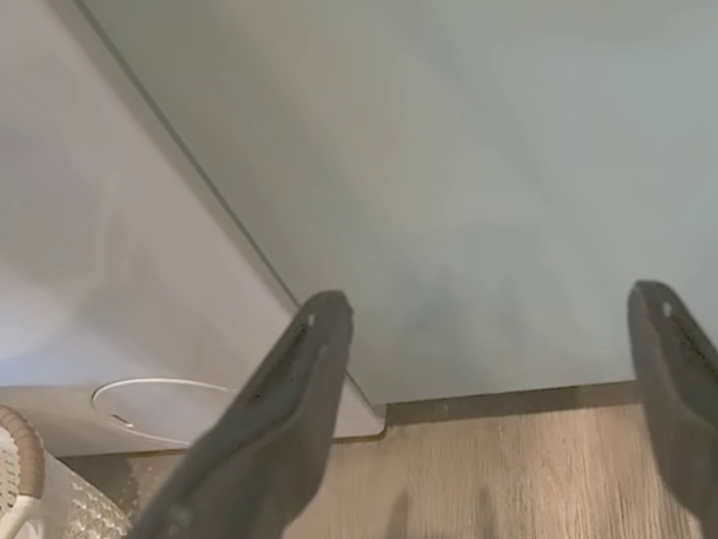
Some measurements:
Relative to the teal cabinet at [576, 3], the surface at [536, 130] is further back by 4.3 cm.
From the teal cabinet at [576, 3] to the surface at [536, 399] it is 35.1 cm.
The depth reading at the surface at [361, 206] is 26.7 cm.
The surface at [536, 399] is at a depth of 47.9 cm.
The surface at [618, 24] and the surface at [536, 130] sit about 4.9 cm from each other.
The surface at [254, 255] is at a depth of 31.3 cm.
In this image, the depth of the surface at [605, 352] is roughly 35.0 cm.
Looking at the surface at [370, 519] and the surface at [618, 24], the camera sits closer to the surface at [618, 24].
